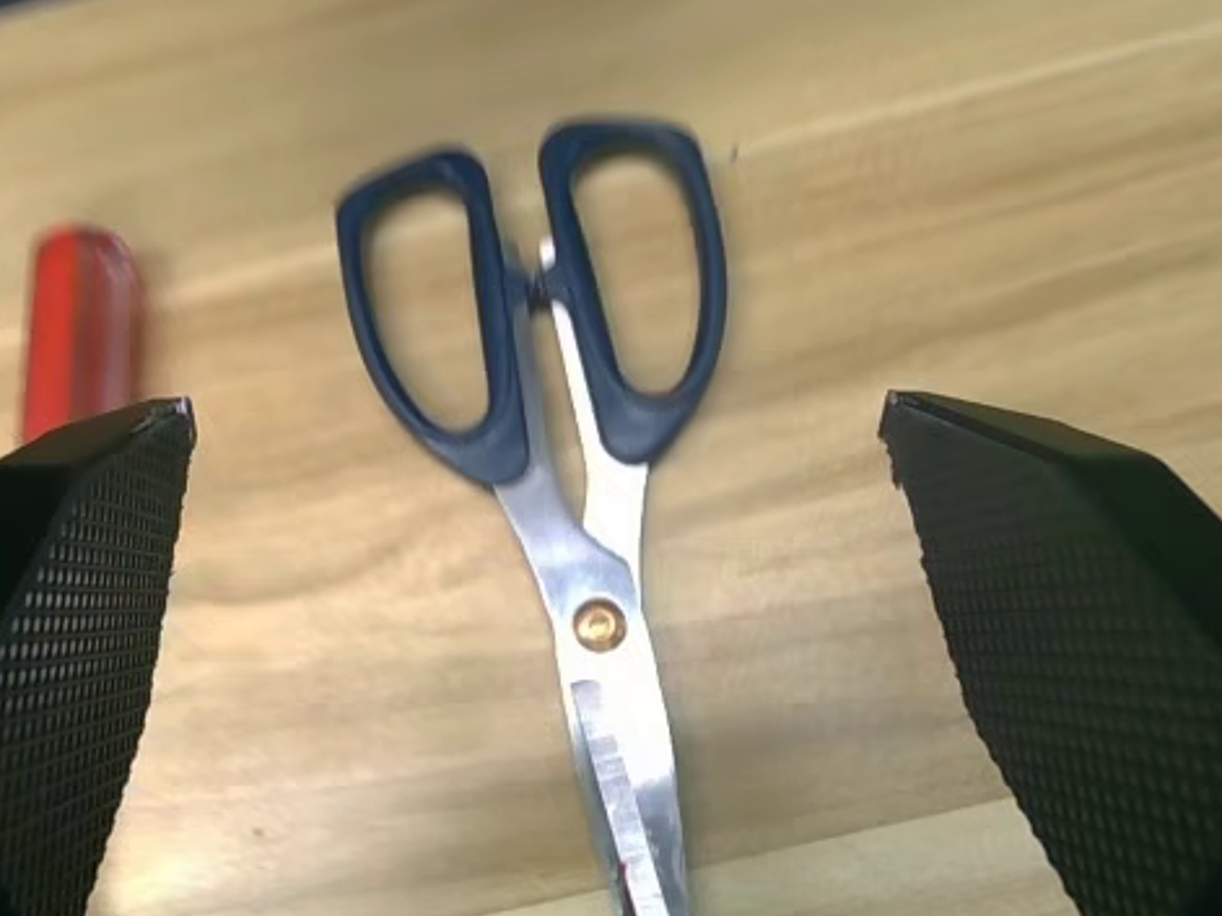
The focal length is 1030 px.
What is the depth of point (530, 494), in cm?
20.2
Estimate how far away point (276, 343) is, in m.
0.23
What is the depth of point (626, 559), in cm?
19.5
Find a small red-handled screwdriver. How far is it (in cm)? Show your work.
Location: (79, 323)
Endpoints: (28, 331), (147, 339)
Size in the image = √((147 - 28)² + (339 - 331)²) = 119 px
Actual size ≈ 2.6 cm
Distance = focal length · actual size / size in the image = 1030 · 2.6 / 119 = 22.5 cm
